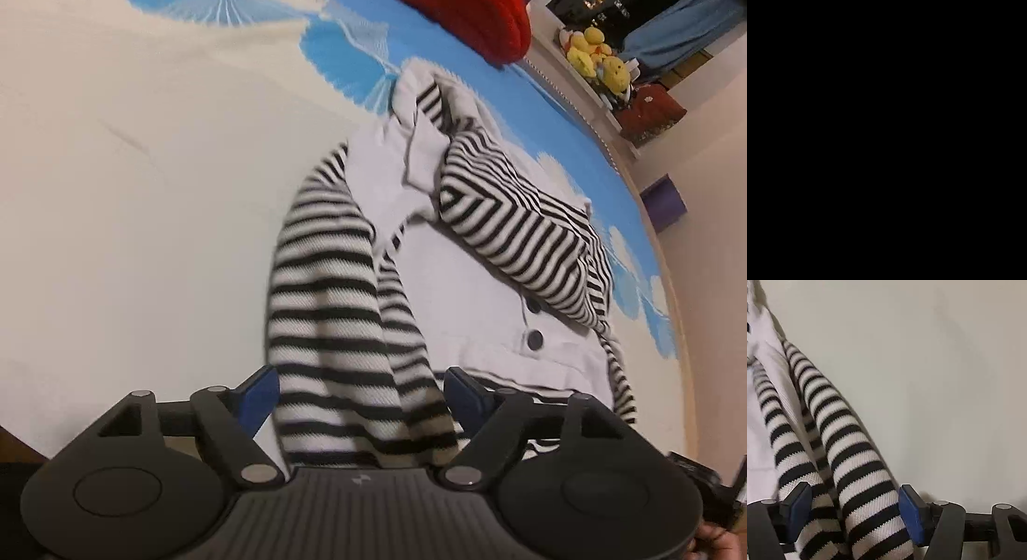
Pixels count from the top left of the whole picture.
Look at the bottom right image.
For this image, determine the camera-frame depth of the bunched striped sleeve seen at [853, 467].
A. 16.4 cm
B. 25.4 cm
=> A
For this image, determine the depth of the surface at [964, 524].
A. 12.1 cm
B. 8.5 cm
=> B
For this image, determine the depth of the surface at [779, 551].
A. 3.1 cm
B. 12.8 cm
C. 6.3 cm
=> C
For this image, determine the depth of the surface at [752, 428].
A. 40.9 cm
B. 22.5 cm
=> B
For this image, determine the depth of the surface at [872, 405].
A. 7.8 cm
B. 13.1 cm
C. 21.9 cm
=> C
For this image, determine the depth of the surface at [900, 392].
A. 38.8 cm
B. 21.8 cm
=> B
